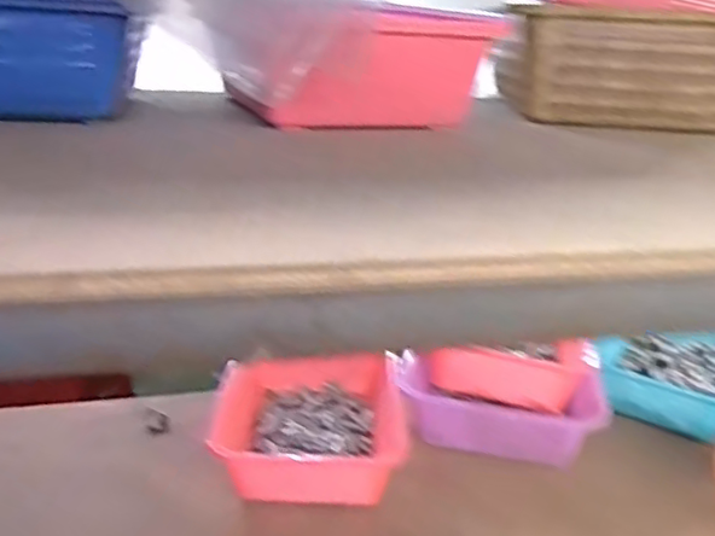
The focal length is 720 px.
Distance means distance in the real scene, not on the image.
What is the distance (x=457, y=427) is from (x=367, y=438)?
0.10 meters

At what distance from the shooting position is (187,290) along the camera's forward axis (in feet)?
0.78

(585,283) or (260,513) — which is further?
(260,513)

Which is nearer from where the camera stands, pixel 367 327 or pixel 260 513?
pixel 367 327

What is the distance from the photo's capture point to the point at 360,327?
0.868 ft

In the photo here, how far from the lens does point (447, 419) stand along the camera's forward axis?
782mm

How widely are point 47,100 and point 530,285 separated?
419 mm

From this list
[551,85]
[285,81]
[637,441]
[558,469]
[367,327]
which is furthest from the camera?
[637,441]

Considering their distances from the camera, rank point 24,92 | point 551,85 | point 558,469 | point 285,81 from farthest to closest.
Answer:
point 558,469 → point 551,85 → point 24,92 → point 285,81

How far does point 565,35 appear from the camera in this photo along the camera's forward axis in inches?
23.94

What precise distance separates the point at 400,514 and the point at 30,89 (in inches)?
19.07

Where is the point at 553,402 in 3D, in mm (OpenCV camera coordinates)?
(213, 146, 777)

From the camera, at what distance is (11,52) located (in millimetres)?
503

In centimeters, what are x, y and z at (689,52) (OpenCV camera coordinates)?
(28.7, -18.7, 62.0)

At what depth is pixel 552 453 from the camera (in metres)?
0.77

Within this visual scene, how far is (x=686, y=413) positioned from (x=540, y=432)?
185 millimetres

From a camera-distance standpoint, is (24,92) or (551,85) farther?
(551,85)

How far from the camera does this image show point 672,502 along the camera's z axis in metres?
0.73

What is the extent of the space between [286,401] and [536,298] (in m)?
0.62

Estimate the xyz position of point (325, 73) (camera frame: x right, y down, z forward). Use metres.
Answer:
(-0.021, -0.129, 0.473)

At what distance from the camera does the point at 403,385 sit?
777mm

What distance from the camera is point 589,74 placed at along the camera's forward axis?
62.2cm

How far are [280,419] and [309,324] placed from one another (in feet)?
1.86
